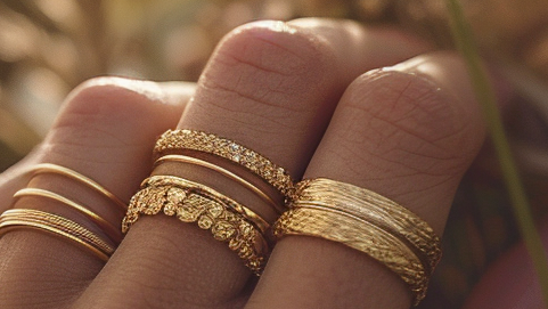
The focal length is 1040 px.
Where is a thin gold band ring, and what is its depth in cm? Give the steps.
Position in the image: (223, 172)
Endpoints: (164, 151), (281, 205)
Apparent size = √((281 - 164)² + (205 - 151)²) = 129 px
True size ≈ 1.7 cm
Depth = focal length · true size / apparent size = 1040 · 1.7 / 129 = 13.7 cm
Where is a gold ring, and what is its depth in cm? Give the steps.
Position in the image: (373, 214)
Endpoints: (301, 181), (442, 249)
Apparent size = √((442 - 301)² + (249 - 181)²) = 157 px
True size ≈ 2.0 cm
Depth = focal length · true size / apparent size = 1040 · 2.0 / 157 = 13.2 cm
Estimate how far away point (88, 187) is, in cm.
14.8
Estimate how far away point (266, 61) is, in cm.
14.6
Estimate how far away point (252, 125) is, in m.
0.143
